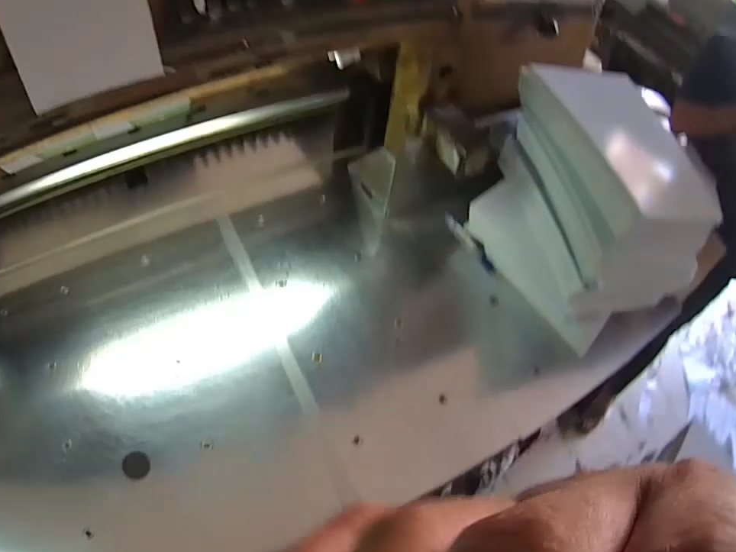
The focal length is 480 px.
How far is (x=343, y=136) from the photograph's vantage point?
2.871 feet

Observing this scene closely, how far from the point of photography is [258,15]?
1.318ft

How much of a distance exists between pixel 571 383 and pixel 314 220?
51.5 cm

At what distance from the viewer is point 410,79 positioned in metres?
0.680

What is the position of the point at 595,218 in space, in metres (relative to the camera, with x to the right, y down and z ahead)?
(0.316, -0.075, 0.587)

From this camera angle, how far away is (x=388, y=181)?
76.5cm

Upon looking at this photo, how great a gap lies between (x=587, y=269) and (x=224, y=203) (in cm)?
76.0

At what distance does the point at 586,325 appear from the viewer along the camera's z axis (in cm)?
70.6

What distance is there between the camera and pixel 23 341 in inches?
23.75

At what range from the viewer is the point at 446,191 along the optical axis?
75.7 cm

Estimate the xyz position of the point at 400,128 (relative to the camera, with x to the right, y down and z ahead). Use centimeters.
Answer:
(6.2, -23.5, 74.7)

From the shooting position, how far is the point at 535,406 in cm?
67.1

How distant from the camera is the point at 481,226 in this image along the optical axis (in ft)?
2.596

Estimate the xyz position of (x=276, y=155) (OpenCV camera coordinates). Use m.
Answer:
(-0.201, -0.275, 1.043)
